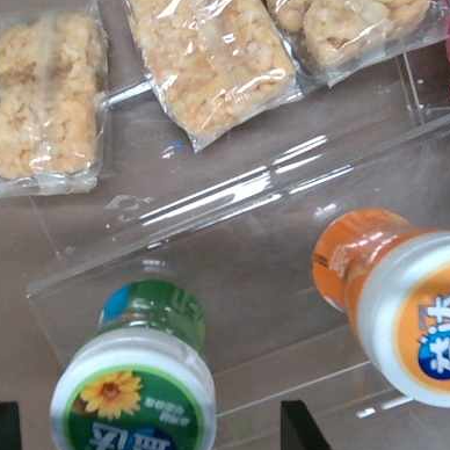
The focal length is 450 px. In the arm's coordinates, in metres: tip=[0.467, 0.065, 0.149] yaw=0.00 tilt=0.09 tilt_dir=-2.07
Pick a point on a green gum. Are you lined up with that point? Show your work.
Green gum: pixel (135, 408)
Spot straight below the gripper: (154, 405)
Gap right in the image ≈ -0.005 m
Gap up in the image ≈ 0.006 m
Image right, in the arm's axes = (cos(yaw), sin(yaw)) = (cos(0.00), sin(0.00)) = (1.000, 0.000)
Image up, in the arm's axes = (-sin(yaw), cos(yaw)) = (0.000, 1.000)
Move = gap right * image right + gap up * image up = -0.005 * (1.000, 0.000) + 0.006 * (0.000, 1.000) = (-0.005, 0.006) m
Goal = tip + move = (0.467, 0.065) + (-0.005, 0.006) = (0.462, 0.071) m
Distance to move = sqrt((-0.005)^2 + 0.006^2) = 0.008 m
Lined up (within 0.02 m)? 0.008 < 0.02, so yes
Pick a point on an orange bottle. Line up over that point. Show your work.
Orange bottle: pixel (438, 310)
Spot straight below the gripper: (154, 405)
Gap right in the image ≈ 0.088 m
Gap up in the image ≈ 0.038 m
Image right, in the arm's axes = (cos(yaw), sin(yaw)) = (cos(0.00), sin(0.00)) = (1.000, 0.000)
Image up, in the arm's axes = (-sin(yaw), cos(yaw)) = (0.000, 1.000)
Move = gap right * image right + gap up * image up = 0.088 * (1.000, 0.000) + 0.038 * (0.000, 1.000) = (0.088, 0.038) m
Goal = tip + move = (0.467, 0.065) + (0.088, 0.038) = (0.555, 0.103) m
Distance to move = sqrt(0.088^2 + 0.038^2) = 0.096 m
Lined up before the move (within 0.02 m)? 0.096 >= 0.02, so no
